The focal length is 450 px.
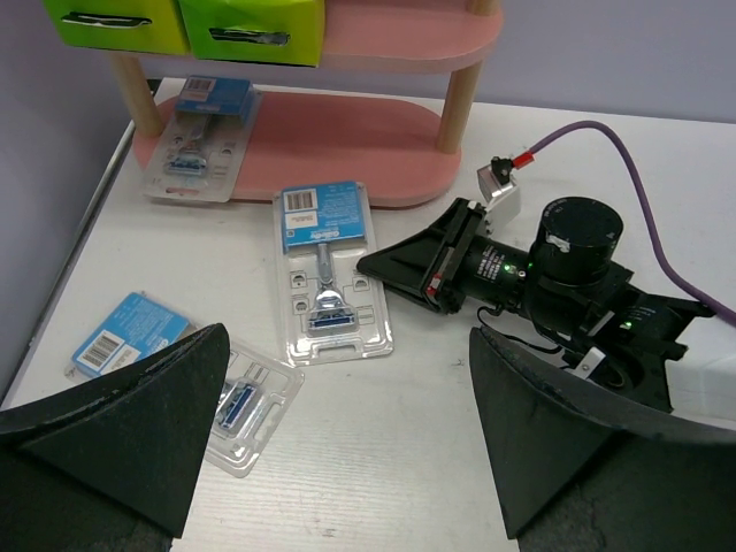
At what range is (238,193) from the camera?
1.645 feet

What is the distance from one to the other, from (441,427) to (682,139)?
563mm

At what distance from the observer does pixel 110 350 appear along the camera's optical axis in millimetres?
398

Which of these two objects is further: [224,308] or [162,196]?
[162,196]

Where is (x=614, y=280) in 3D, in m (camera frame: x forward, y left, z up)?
(0.346, -0.192, 0.001)

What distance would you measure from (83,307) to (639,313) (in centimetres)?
49.4

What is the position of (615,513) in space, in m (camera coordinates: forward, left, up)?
(0.063, -0.035, -0.033)

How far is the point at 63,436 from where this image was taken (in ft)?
0.226

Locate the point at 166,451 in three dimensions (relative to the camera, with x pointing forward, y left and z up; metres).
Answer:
(0.103, 0.046, -0.039)

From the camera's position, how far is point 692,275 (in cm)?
50.9

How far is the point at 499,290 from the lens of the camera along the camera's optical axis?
1.280 feet

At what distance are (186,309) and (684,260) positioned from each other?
0.556 metres

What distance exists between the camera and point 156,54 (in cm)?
36.8

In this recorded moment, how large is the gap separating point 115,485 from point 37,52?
1.783 ft

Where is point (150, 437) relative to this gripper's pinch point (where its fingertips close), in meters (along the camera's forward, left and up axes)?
(-0.054, 0.041, -0.016)

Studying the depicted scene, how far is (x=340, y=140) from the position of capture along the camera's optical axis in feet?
1.811

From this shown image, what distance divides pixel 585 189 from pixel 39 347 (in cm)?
63.2

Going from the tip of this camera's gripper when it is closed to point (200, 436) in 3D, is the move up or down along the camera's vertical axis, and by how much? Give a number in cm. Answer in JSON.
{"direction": "down", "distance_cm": 2.6}

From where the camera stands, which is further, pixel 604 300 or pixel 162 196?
pixel 162 196

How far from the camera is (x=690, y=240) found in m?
0.537

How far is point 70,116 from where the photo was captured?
1.685 ft

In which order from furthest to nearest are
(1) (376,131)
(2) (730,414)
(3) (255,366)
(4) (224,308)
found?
(1) (376,131) → (4) (224,308) → (3) (255,366) → (2) (730,414)

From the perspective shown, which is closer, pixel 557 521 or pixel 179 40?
pixel 557 521

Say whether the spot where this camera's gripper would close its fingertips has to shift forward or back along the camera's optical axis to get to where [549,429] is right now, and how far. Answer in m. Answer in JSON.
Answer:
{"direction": "back", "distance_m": 0.065}

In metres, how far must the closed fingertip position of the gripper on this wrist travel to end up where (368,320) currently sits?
0.305

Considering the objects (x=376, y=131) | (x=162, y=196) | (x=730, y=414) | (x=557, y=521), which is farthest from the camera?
(x=376, y=131)

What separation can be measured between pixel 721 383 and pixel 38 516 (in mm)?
354
